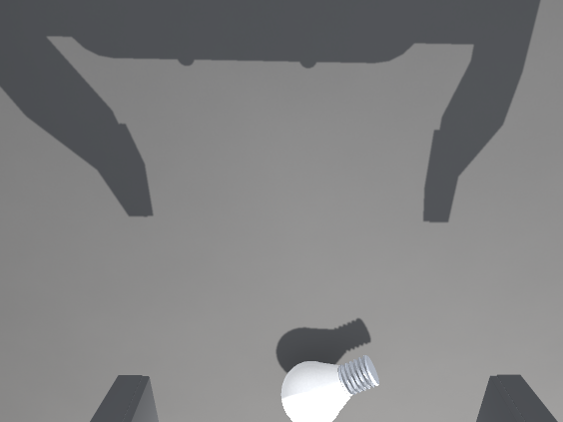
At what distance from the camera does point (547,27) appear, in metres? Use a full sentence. Point (547,27) is at a depth of 0.122m.
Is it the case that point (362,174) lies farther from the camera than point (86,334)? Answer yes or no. No
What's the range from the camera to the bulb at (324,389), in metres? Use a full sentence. The estimated depth of the bulb at (324,389) from the camera is 0.165m.
